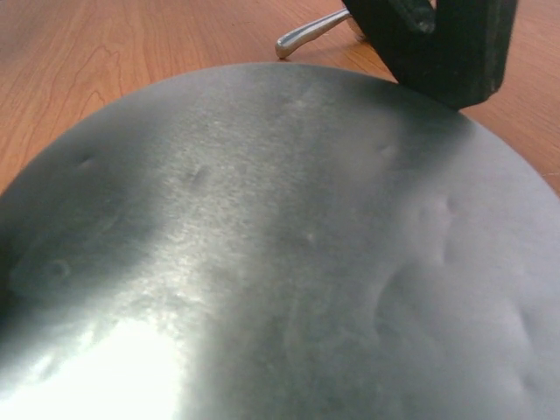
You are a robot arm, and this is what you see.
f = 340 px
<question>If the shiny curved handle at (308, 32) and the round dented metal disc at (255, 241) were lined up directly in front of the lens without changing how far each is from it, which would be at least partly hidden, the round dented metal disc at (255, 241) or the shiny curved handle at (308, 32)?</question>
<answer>the shiny curved handle</answer>
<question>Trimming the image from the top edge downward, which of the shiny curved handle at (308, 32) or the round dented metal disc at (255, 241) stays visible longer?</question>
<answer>the round dented metal disc</answer>
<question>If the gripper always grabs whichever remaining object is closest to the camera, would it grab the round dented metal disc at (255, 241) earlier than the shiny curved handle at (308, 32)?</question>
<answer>yes</answer>
